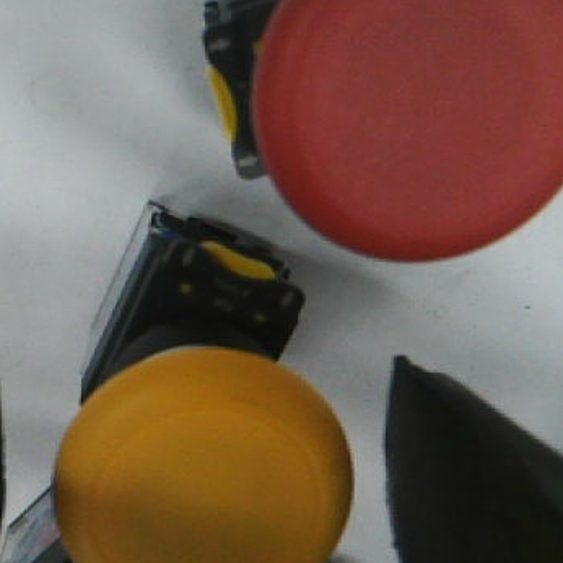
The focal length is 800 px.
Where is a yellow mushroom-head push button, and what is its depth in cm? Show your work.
Position in the image: (204, 466)
Edges: (54, 484), (352, 484)
Size in the image = 352 − 54 = 298 px
Physical size ≈ 3.8 cm
Depth = focal length × physical size ÷ size in the image = 800 × 3.8 ÷ 298 = 10.2 cm
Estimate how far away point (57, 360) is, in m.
0.176
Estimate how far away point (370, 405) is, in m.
0.184
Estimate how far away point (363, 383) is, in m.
0.182
